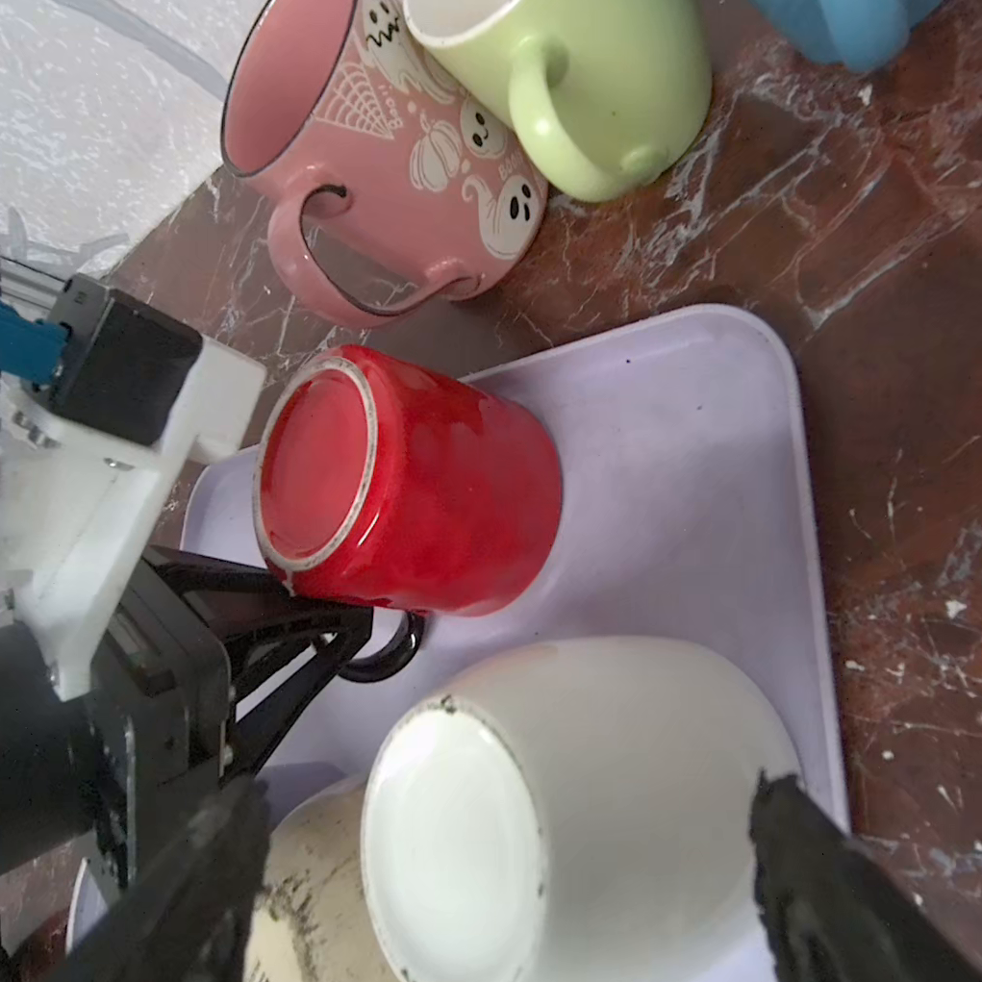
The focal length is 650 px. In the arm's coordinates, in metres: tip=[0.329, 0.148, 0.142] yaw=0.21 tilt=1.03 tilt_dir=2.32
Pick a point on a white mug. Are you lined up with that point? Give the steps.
White mug: pixel (560, 859)
Going straight down, the gripper lands at: (641, 780)
Error right in the image ~ -0.007 m
Error up in the image ~ -0.011 m
Image right, in the arm's axes = (cos(yaw), sin(yaw)) = (cos(0.21), sin(0.21)) = (0.978, 0.208)
Image up, in the arm's axes = (-sin(yaw), cos(yaw)) = (-0.208, 0.978)
Move = error right * image right + error up * image up = -0.007 * (0.978, 0.208) + (-0.011) * (-0.208, 0.978) = (-0.005, -0.012) m
Target = tip + move = (0.329, 0.148) + (-0.005, -0.012) = (0.324, 0.136) m
Length of the move = sqrt((-0.005)**2 + (-0.012)**2) = 0.013 m
Lined up (within 0.02 m)? 0.013 < 0.02, so yes
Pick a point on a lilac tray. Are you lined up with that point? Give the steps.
Lilac tray: pixel (663, 402)
Going straight down, the gripper lands at: (641, 780)
Error right in the image ~ -0.025 m, ignoring height (the point only appears right of the landing spot because of the viewpoint)
Error up in the image ~ 0.109 m
Image right, in the arm's axes = (cos(yaw), sin(yaw)) = (cos(0.21), sin(0.21)) = (0.978, 0.208)
Image up, in the arm's axes = (-sin(yaw), cos(yaw)) = (-0.208, 0.978)
Move = error right * image right + error up * image up = -0.025 * (0.978, 0.208) + 0.109 * (-0.208, 0.978) = (-0.047, 0.101) m
Target = tip + move = (0.329, 0.148) + (-0.047, 0.101) = (0.282, 0.249) m
Length of the move = sqrt((-0.047)**2 + 0.101**2) = 0.111 m
Lined up (within 0.02 m)? 0.111 >= 0.02, so no
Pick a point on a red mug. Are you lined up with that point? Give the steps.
Red mug: pixel (406, 470)
Going straight down, the gripper lands at: (641, 780)
Error right in the image ~ -0.077 m
Error up in the image ~ 0.077 m
Image right, in the arm's axes = (cos(yaw), sin(yaw)) = (cos(0.21), sin(0.21)) = (0.978, 0.208)
Image up, in the arm's axes = (-sin(yaw), cos(yaw)) = (-0.208, 0.978)
Move = error right * image right + error up * image up = -0.077 * (0.978, 0.208) + 0.077 * (-0.208, 0.978) = (-0.091, 0.059) m
Target = tip + move = (0.329, 0.148) + (-0.091, 0.059) = (0.238, 0.207) m
Length of the move = sqrt((-0.091)**2 + 0.059**2) = 0.108 m
Lined up (within 0.02 m)? 0.108 >= 0.02, so no
